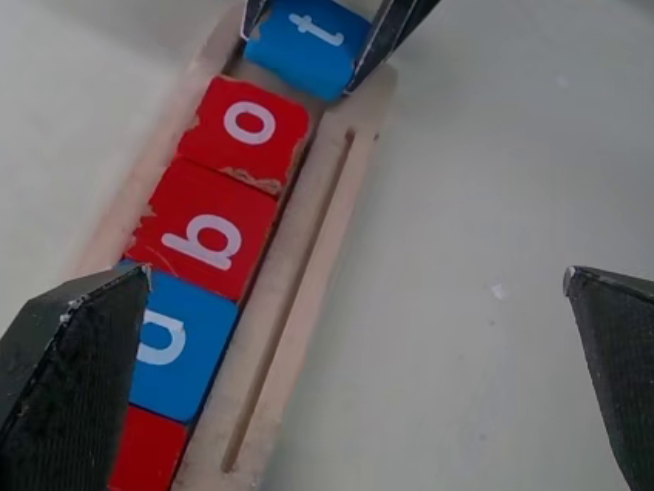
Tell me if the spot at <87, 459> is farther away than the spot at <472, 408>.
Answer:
No.
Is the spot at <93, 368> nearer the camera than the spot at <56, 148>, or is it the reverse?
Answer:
The spot at <93, 368>.
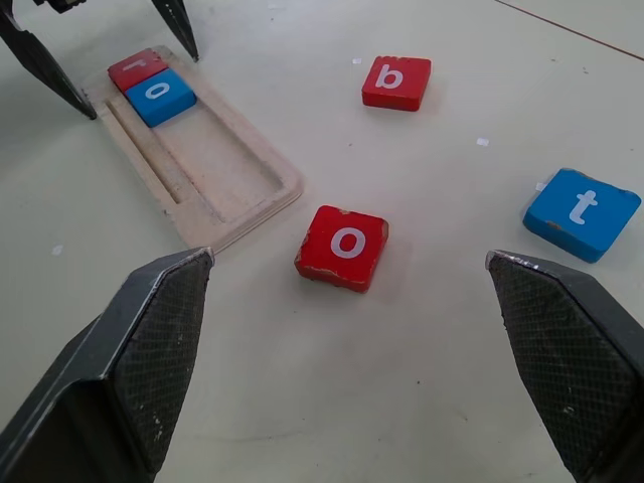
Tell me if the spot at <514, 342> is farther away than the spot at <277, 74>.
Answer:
No.
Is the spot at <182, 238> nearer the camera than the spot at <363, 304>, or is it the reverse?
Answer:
The spot at <363, 304>.
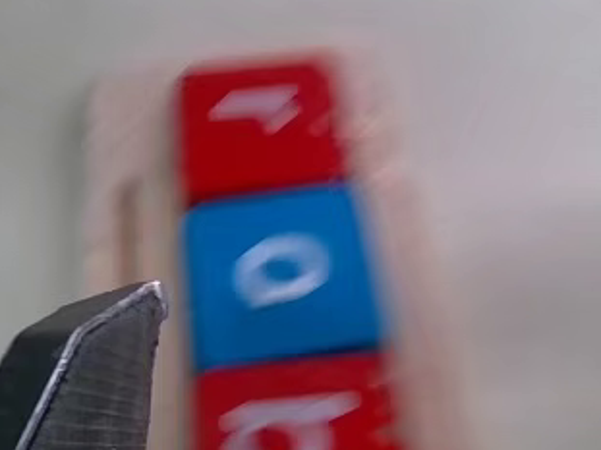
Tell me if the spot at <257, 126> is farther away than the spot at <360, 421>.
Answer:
Yes.
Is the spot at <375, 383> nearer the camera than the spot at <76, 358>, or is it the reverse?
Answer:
The spot at <76, 358>.
